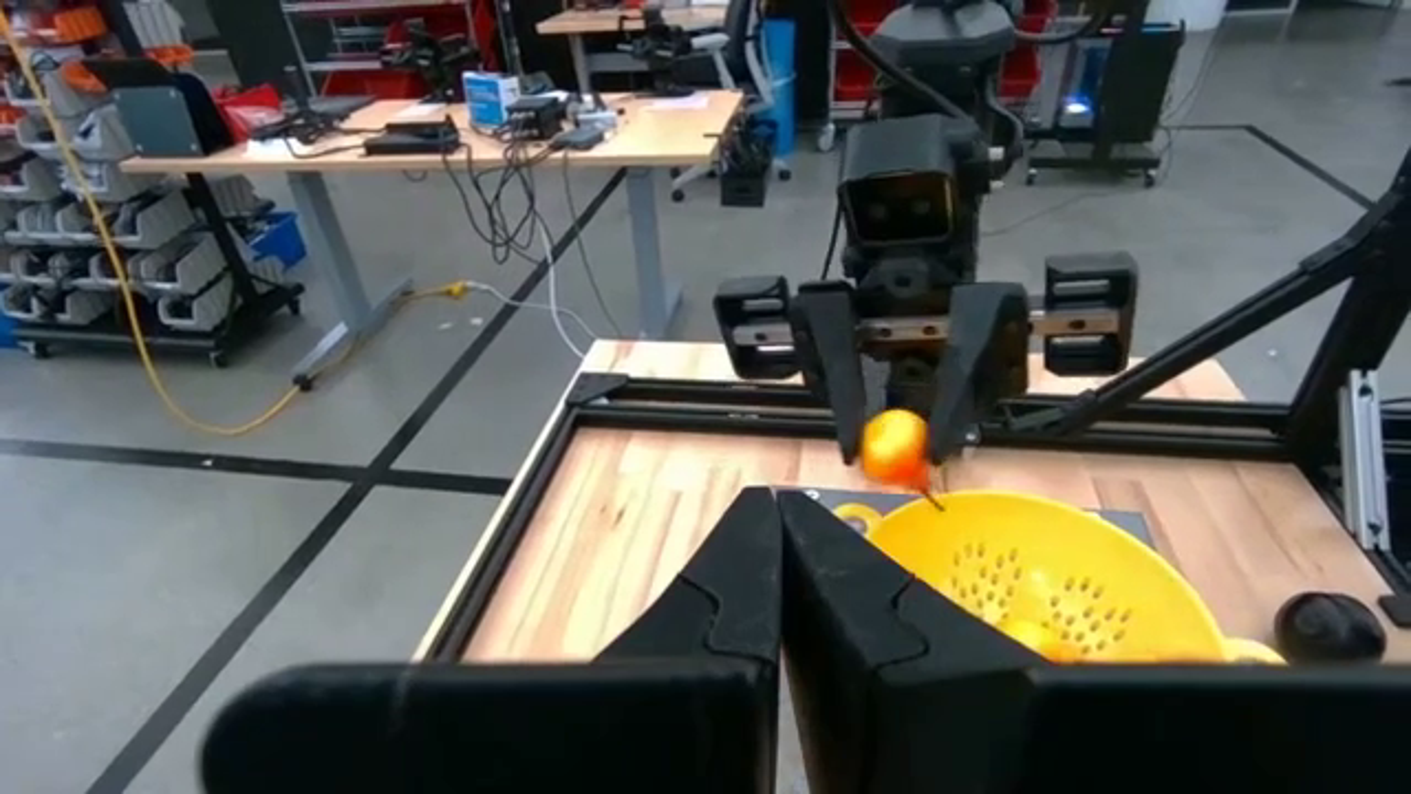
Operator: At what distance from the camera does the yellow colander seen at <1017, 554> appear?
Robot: Around 0.360 metres.
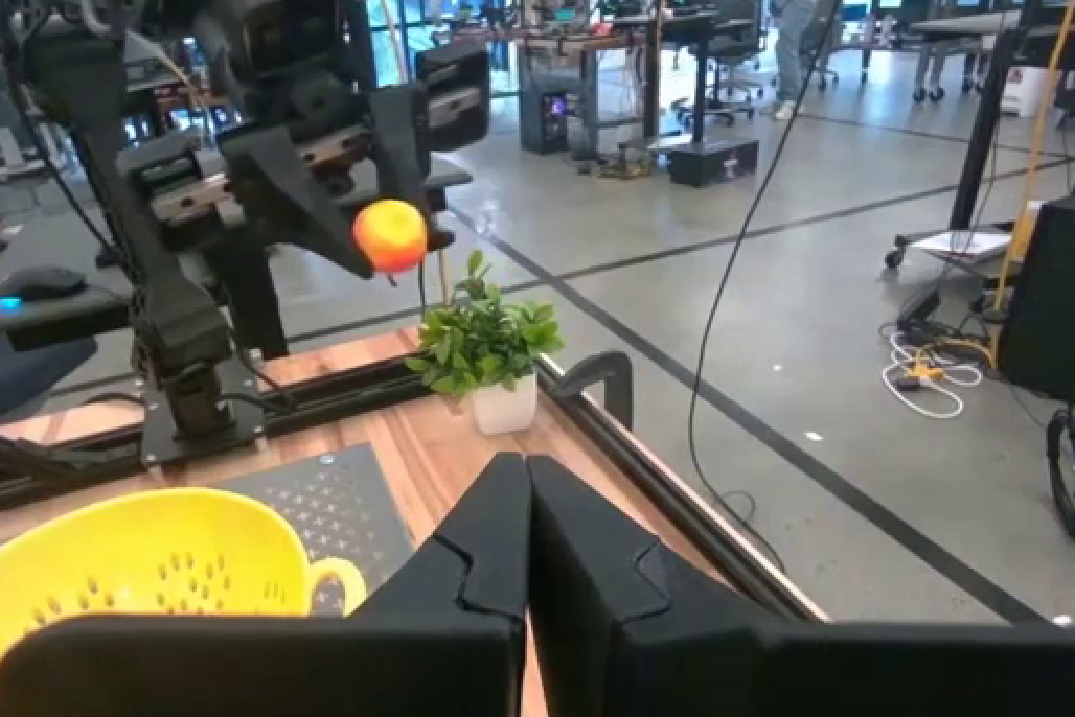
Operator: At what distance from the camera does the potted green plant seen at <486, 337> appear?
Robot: Around 0.633 metres.
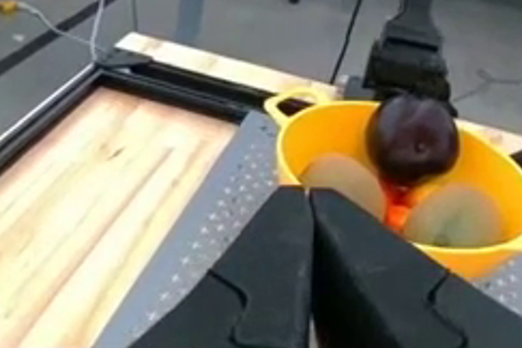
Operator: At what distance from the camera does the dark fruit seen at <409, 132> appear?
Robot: Around 0.426 metres.
